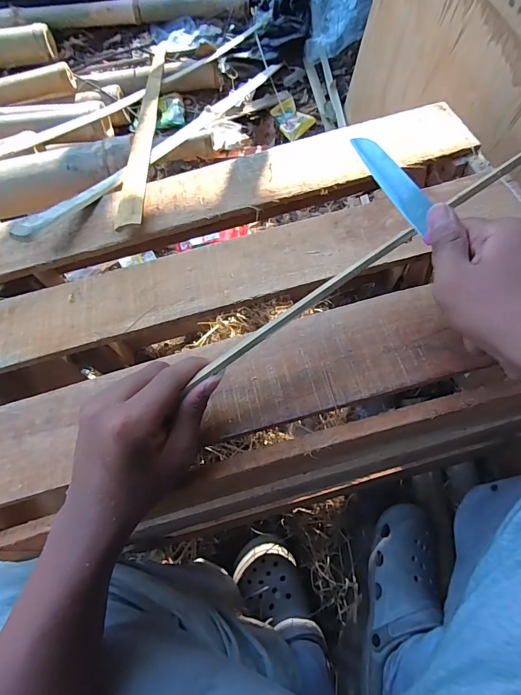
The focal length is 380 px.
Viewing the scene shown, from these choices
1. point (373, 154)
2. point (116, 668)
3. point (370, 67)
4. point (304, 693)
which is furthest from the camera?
point (370, 67)

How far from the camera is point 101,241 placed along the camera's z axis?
419 mm

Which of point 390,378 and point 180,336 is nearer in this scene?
point 390,378

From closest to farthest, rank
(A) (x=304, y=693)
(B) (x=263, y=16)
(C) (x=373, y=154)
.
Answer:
(C) (x=373, y=154)
(A) (x=304, y=693)
(B) (x=263, y=16)

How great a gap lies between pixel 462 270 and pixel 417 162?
0.26m

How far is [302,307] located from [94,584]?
0.783 feet

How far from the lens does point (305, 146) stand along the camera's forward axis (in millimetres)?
458

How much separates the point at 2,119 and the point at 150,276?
71.7 centimetres

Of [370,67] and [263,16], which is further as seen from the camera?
[263,16]

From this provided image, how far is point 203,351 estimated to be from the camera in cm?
34.3

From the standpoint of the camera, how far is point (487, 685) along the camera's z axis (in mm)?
309

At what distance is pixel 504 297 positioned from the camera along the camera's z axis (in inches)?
8.47

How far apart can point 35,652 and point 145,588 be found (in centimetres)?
16.8

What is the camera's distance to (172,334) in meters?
0.75

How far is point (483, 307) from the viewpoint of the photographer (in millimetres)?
223

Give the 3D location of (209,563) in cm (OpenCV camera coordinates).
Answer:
(-8.2, 34.8, 61.1)

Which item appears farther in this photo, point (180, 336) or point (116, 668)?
point (180, 336)

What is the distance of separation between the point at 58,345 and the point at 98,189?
0.21m

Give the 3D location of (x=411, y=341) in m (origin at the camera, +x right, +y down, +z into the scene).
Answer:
(0.128, -0.005, 0.321)

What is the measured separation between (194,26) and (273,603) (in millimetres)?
1388

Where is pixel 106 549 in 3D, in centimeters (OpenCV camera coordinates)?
(-10.4, 13.6, 25.5)

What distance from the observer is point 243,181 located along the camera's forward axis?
43.9 centimetres

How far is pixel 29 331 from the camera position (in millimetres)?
376
